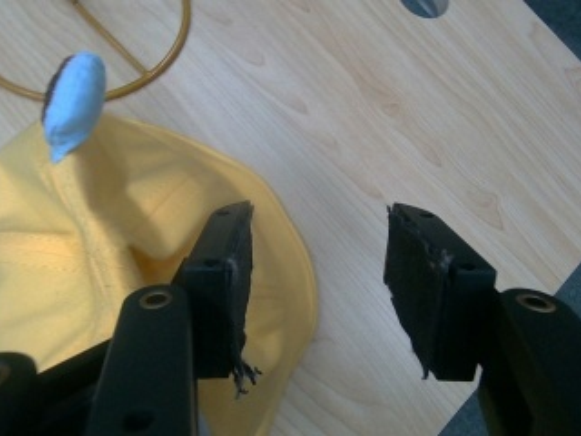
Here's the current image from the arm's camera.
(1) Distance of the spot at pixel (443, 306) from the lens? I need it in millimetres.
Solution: Roughly 75 mm from the viewpoint.
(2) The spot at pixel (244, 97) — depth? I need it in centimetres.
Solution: That's 29.1 cm.
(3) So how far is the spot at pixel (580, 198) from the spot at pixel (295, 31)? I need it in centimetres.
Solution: About 27.1 cm apart.
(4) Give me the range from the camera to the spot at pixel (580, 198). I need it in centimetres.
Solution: Approximately 33.0 cm.
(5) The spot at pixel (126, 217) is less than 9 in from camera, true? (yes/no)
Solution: Yes
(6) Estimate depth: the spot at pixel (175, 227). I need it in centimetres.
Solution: 16.2 cm or so.
